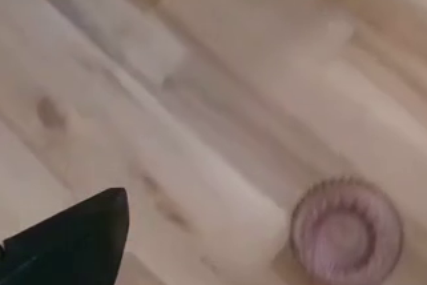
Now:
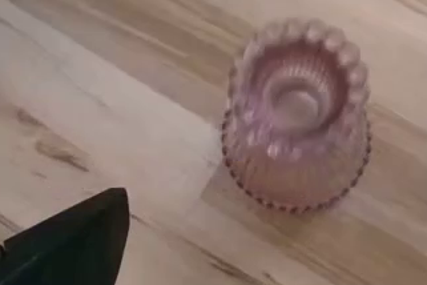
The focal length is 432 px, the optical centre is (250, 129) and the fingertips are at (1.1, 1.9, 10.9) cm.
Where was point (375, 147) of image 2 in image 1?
[406, 250]
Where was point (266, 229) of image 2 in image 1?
out of view
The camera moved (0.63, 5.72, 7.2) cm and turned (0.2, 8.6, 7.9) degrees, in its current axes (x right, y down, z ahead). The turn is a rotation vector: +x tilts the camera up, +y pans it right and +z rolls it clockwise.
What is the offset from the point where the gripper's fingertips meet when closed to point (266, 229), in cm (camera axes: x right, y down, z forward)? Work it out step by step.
In image 1: out of view, so can't triangulate
Depth ≈ 20.1 cm
Right of the camera = (x − centre x) × depth ÷ focal length = (266 − 250) × 20.1 ÷ 432 = 0.7 cm
Down from the camera = (y − centre y) × depth ÷ focal length = (229 − 129) × 20.1 ÷ 432 = 4.7 cm
Offset = (right, down, depth) − fingertips = (0.7, 4.7, 20.1) − (1.1, 1.9, 10.9) = (-0.4, 2.8, 9.2) cm
Between the fingers? no
